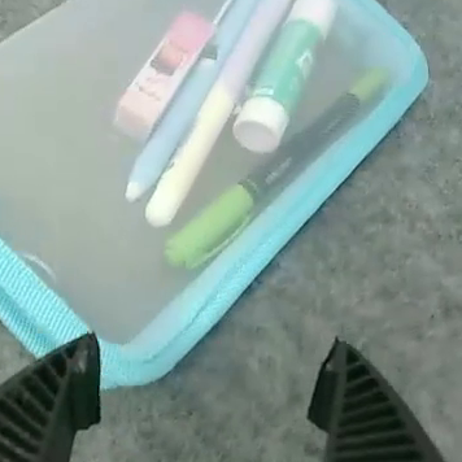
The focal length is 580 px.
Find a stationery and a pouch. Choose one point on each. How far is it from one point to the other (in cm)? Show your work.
Stationery: pixel (243, 94), depth ≈ 25.4 cm
Pouch: pixel (24, 197), depth ≈ 21.9 cm
Difference across the image ≈ 10.0 cm
Depth difference = 25.4 − 21.9 = 3.5 cm
Total distance = √(difference across the image² + depth difference²) = √(10.0² + 3.5²) = 10.6 cm
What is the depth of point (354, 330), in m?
0.225
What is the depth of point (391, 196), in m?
0.250
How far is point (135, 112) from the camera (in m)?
0.241
